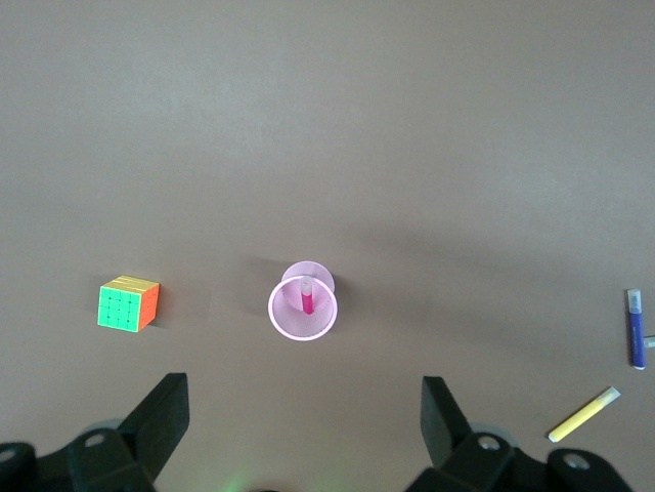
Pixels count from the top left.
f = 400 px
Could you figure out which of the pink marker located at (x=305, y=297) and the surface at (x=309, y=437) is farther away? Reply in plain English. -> Depth comparison of the pink marker located at (x=305, y=297) and the surface at (x=309, y=437): the farther is the surface at (x=309, y=437).
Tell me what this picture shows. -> A puzzle cube, a pink cup holding a pink marker, and some other markers lie on a plain grey surface in front of two black gripper fingers.
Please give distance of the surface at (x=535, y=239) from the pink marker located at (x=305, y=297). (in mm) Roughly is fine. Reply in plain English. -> The actual distance between the surface at (x=535, y=239) and the pink marker located at (x=305, y=297) is close to 358 mm.
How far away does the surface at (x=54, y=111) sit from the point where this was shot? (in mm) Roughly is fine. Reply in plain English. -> The surface at (x=54, y=111) lies at roughly 569 mm from the camera.
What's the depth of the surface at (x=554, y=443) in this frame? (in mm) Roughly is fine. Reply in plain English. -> The camera sees the surface at (x=554, y=443) at a depth of 664 mm.
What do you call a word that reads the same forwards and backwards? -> A palindrome
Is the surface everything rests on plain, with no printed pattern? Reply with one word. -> Yes
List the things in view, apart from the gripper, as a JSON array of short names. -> ["puzzle cube", "pink cup", "pink marker", "blue marker", "yellow marker", "pale end of another object at the right edge"]
